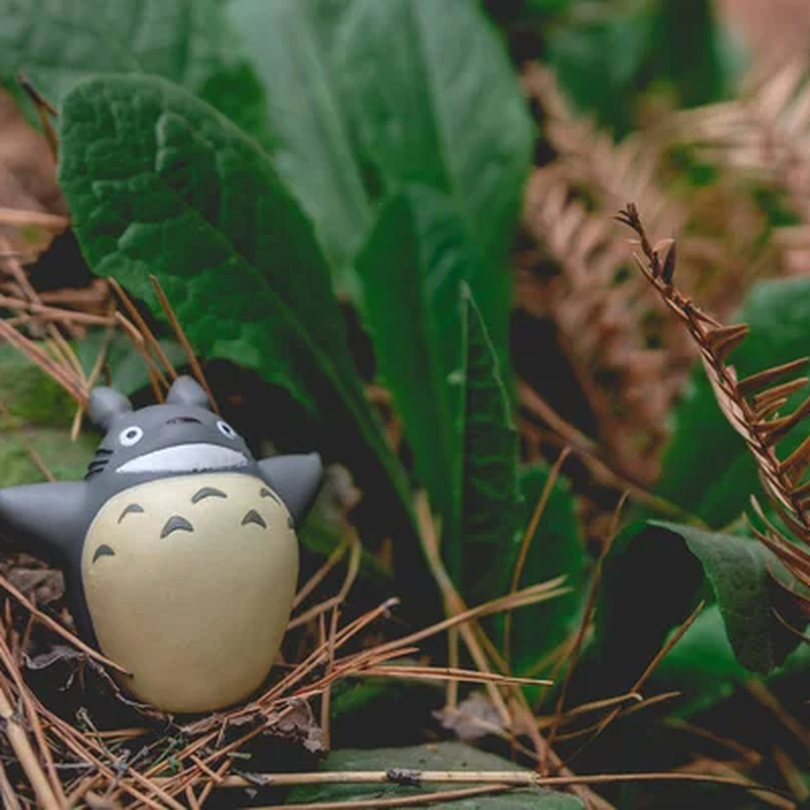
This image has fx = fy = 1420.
Query: How far does the camera sit from the totoro figurine at pixel (x=175, y=547)? Answer in centimetres. A rough figure will do. Answer in JSON.
Result: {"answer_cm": 18}
Query: How far is the surface at (x=126, y=94) from me, looking through this camera? Answer in centimetres. A rough figure will do. Answer in JSON.
Result: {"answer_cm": 21}
Query: Please determine how far apart the green leaf at pixel (x=213, y=244) and the totoro figurine at pixel (x=175, y=547) are. Answer in centimetres. A rough figure will do. Answer in JSON.
Result: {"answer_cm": 6}
Query: which of the surface at (x=758, y=582) and the surface at (x=246, y=339) does the camera see from farther away
Answer in JSON.
Result: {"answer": "surface at (x=246, y=339)"}
Query: distance from camera to the green leaf at pixel (x=213, y=244)? Answer in centimetres. A rough figure will do. Answer in JSON.
Result: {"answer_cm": 22}
Query: what depth is the surface at (x=460, y=649) at
Answer in centimetres. A rough figure will do. Answer in JSON.
Result: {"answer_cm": 23}
Query: I'd like to know the distance between the surface at (x=246, y=339) and the surface at (x=126, y=94). Answer in centimetres. A rough figure will do. Answer in JSON.
Result: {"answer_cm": 4}
Query: Find the real distance, not the image one, between the surface at (x=758, y=582) and the surface at (x=460, y=649). Answer in centimetres. A rough figure will do. Answer in JSON.
Result: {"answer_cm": 6}
